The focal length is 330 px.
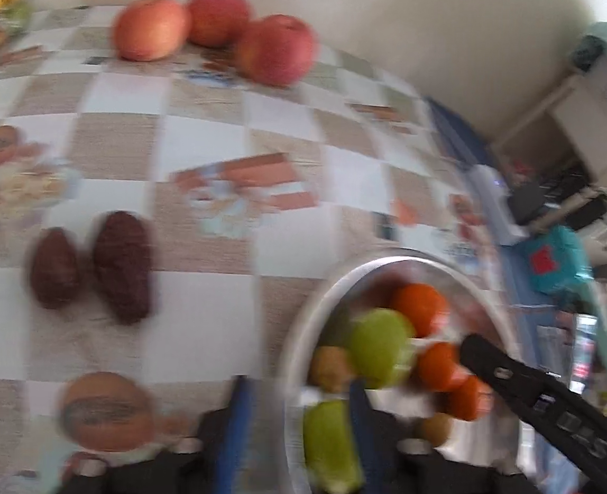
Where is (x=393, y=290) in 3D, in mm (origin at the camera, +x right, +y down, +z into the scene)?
(64, 30, 222)

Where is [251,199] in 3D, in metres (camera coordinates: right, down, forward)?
(-0.034, -0.032, 0.213)

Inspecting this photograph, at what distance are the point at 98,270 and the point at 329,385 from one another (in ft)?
0.431

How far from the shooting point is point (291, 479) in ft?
0.371

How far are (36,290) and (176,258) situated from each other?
0.081 m

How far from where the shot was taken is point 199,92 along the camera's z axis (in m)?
0.242

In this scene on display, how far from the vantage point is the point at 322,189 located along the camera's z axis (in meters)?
0.246

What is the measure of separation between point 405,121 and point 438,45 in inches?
7.23

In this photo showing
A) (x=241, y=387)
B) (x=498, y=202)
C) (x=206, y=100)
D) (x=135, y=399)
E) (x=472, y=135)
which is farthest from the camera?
(x=472, y=135)

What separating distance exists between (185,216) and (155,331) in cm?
7.2

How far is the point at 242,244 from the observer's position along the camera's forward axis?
19.7cm

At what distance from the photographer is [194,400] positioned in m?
0.142

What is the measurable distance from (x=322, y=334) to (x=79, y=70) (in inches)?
11.52

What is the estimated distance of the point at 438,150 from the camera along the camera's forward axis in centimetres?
40.7

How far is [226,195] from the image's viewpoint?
206 millimetres

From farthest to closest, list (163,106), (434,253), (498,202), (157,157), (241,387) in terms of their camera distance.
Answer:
1. (498,202)
2. (434,253)
3. (163,106)
4. (157,157)
5. (241,387)

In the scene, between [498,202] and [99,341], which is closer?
[99,341]

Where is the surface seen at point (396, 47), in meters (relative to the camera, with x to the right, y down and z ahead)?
(0.145, -0.319, 0.427)

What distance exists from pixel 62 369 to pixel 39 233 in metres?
0.080

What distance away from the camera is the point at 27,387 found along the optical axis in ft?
0.339

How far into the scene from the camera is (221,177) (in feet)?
0.690

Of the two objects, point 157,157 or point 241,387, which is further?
point 157,157

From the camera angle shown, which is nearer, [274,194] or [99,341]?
[99,341]
